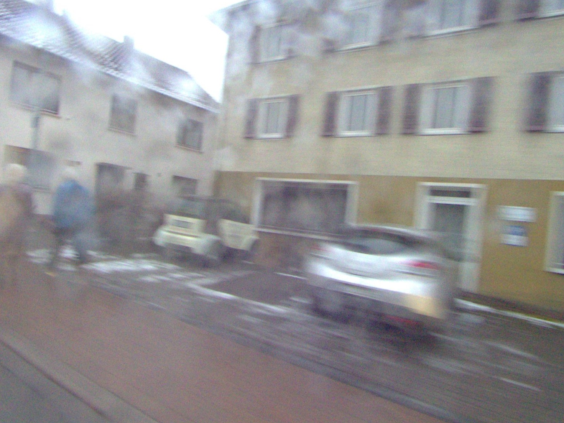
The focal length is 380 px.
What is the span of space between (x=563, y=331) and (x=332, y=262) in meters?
4.55

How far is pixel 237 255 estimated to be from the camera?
9637 mm

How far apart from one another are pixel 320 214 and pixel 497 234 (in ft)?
13.8

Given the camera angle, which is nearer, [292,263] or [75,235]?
[75,235]

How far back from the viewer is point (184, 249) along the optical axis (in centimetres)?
841

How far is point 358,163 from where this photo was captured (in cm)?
1030

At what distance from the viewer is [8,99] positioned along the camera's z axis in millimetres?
12243

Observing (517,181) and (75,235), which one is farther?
(517,181)

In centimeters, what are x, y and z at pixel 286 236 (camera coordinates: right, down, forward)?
(11, 65, 1040)

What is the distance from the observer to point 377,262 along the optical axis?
466cm

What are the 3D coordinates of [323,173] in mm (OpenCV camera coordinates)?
(1156, -1035, 10814)

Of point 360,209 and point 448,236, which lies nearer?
point 448,236

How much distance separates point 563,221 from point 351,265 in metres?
6.01

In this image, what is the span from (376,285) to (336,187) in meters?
6.35

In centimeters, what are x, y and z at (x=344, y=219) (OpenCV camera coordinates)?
(179, 23, 1106)

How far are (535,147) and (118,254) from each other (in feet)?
31.0

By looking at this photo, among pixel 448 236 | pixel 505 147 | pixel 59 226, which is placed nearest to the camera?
pixel 59 226

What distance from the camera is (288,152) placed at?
450 inches

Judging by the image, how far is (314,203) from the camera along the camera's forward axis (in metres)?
11.5

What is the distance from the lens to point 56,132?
44.2 feet

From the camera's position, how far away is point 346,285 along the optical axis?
4.75 meters

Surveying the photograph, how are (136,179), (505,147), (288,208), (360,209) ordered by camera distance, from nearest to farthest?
(505,147), (360,209), (288,208), (136,179)

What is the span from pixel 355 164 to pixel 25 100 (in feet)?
37.5
